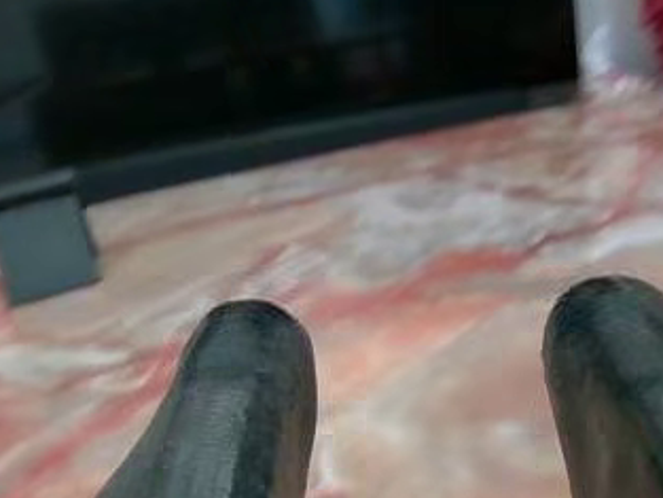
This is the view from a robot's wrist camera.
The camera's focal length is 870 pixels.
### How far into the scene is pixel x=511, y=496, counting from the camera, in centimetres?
About 31 centimetres.

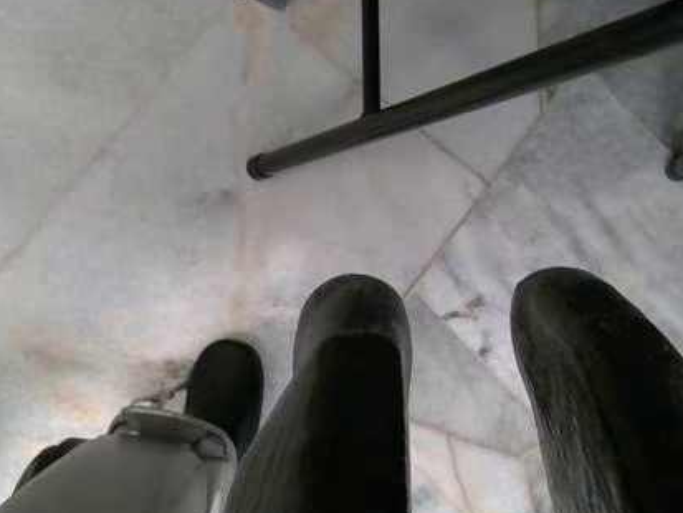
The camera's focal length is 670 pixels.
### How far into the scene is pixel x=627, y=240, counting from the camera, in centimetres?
About 70 centimetres.

